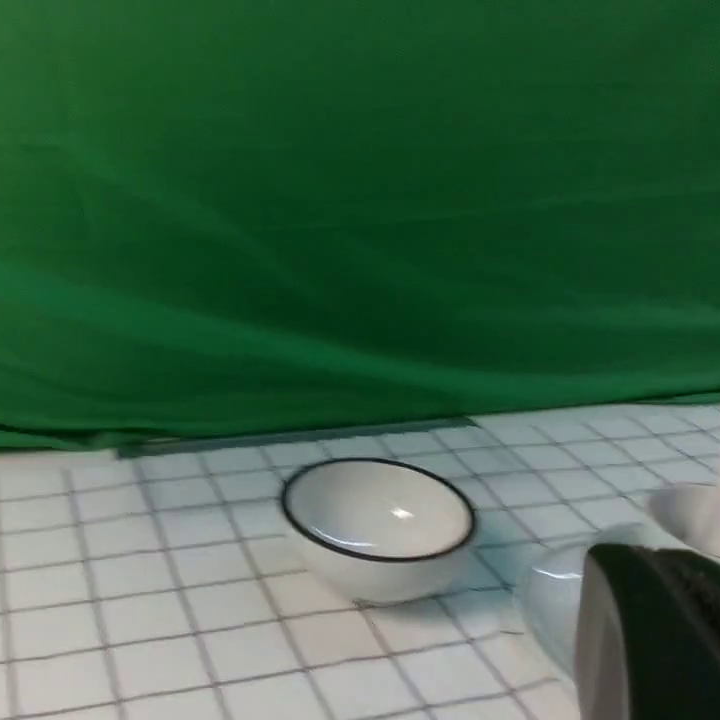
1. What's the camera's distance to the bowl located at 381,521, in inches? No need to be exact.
The distance between the lens and the bowl located at 381,521 is 21 in.
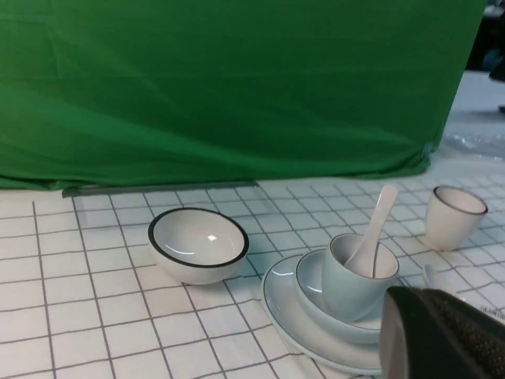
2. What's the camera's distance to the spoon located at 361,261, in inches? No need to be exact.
The distance between the lens and the spoon located at 361,261 is 20 in.
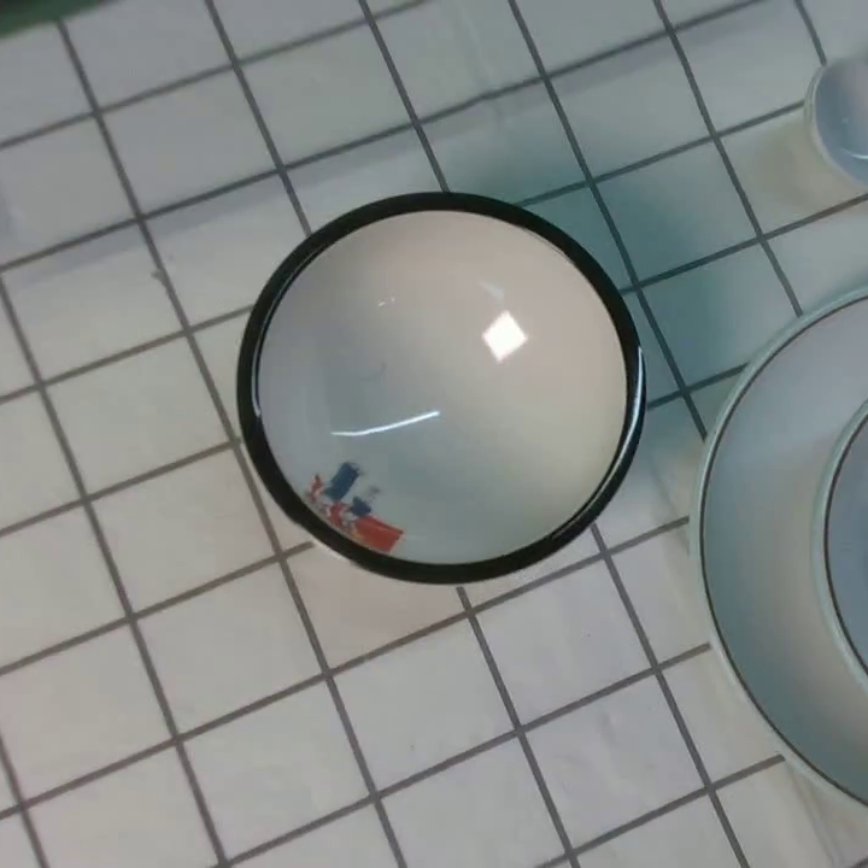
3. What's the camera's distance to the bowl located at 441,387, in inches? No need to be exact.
The distance between the lens and the bowl located at 441,387 is 13 in.
